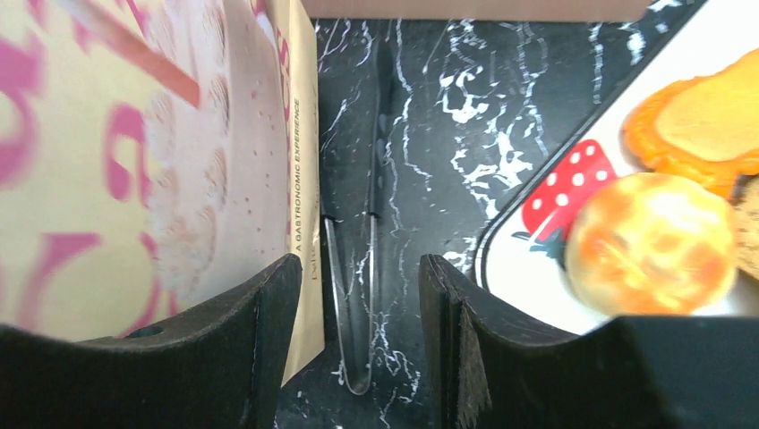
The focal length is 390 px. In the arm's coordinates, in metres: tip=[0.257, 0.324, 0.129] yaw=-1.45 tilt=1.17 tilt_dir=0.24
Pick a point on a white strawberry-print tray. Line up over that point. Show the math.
White strawberry-print tray: at (520, 252)
Where the gripper would land: (408, 288)
Offset right in the image: about 0.071 m
Offset up in the image: about 0.020 m
Image right, in the arm's axes = (cos(yaw), sin(yaw)) = (cos(-1.45), sin(-1.45)) = (0.121, -0.993)
Image up, in the arm's axes = (-sin(yaw), cos(yaw)) = (0.993, 0.121)
Move = offset right * image right + offset up * image up = 0.071 * (0.121, -0.993) + 0.020 * (0.993, 0.121) = (0.028, -0.068) m
New position = tip + move = (0.257, 0.324) + (0.028, -0.068) = (0.285, 0.256) m
Distance to move = sqrt(0.028^2 + (-0.068)^2) = 0.074 m
Already lined up (within 0.02 m)? 0.074 >= 0.02, so no
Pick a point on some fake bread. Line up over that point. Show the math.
Fake bread: at (688, 131)
Where the gripper would land: (408, 288)
Offset right in the image: about 0.160 m
Offset up in the image: about 0.076 m
Image right, in the arm's axes = (cos(yaw), sin(yaw)) = (cos(-1.45), sin(-1.45)) = (0.121, -0.993)
Image up, in the arm's axes = (-sin(yaw), cos(yaw)) = (0.993, 0.121)
Move = offset right * image right + offset up * image up = 0.160 * (0.121, -0.993) + 0.076 * (0.993, 0.121) = (0.095, -0.150) m
New position = tip + move = (0.257, 0.324) + (0.095, -0.150) = (0.352, 0.174) m
Distance to move = sqrt(0.095^2 + (-0.150)^2) = 0.178 m
Already lined up (within 0.02 m)? 0.178 >= 0.02, so no
